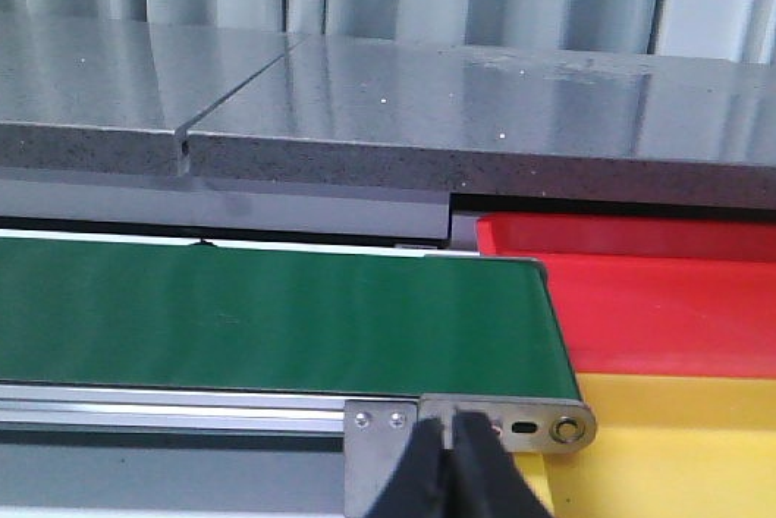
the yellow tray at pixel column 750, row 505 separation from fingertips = 30.4 cm
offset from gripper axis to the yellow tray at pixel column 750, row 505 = right 14.9 cm / down 16.6 cm
